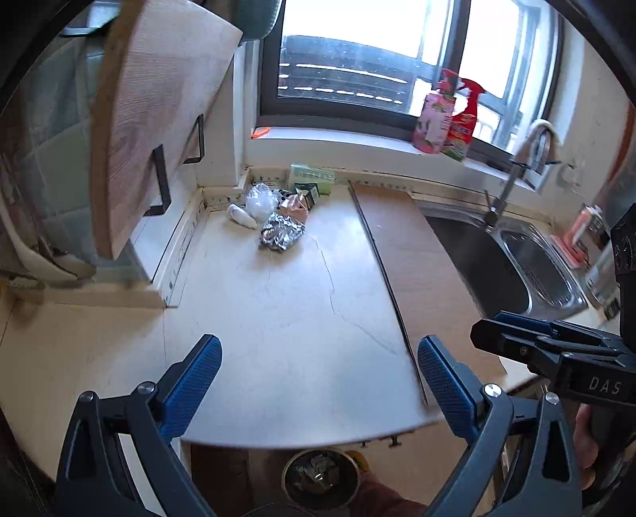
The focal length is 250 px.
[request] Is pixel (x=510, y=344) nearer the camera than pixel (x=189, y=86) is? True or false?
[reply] True.
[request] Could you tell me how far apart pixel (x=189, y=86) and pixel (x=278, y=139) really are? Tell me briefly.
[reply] Pixel (x=189, y=86) and pixel (x=278, y=139) sit about 345 millimeters from each other.
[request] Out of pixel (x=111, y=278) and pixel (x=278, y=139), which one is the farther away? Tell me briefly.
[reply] When pixel (x=111, y=278) and pixel (x=278, y=139) are compared by camera distance, the farther is pixel (x=278, y=139).
